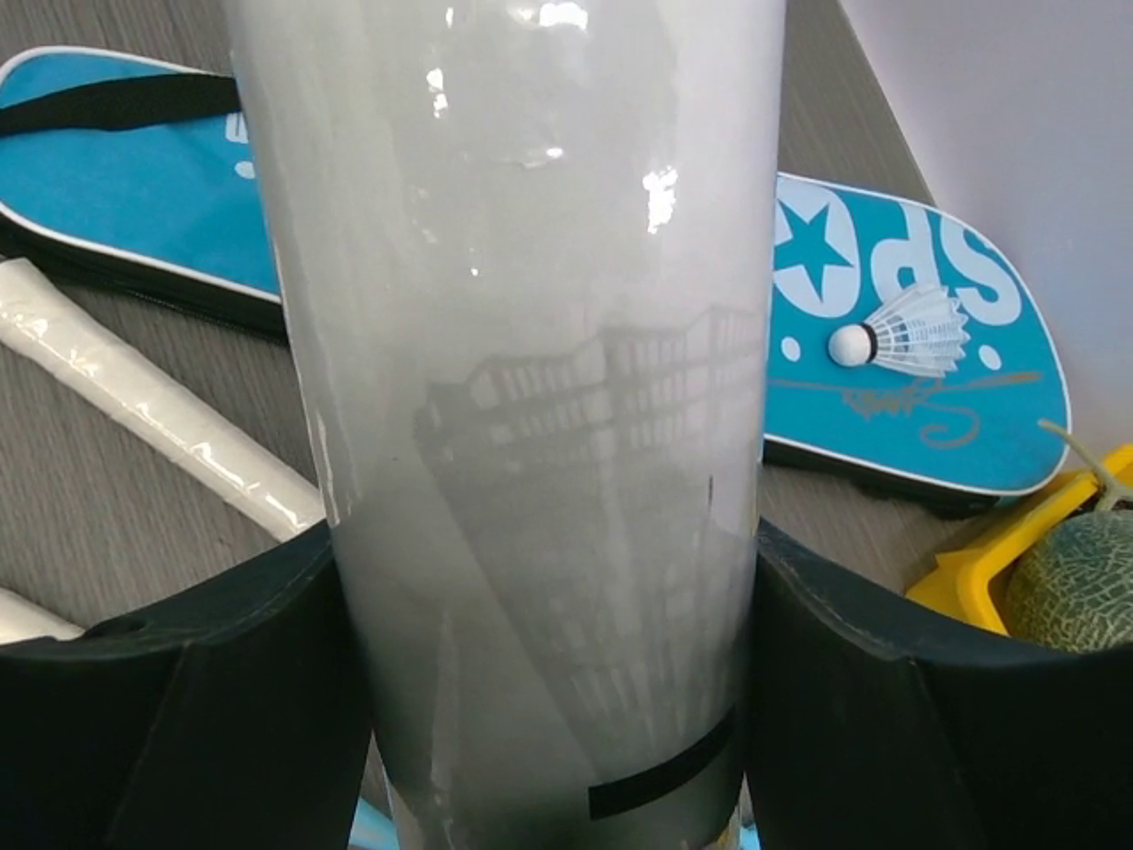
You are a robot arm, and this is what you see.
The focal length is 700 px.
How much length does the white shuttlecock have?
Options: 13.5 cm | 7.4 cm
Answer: 7.4 cm
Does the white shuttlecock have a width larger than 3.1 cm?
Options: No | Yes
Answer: Yes
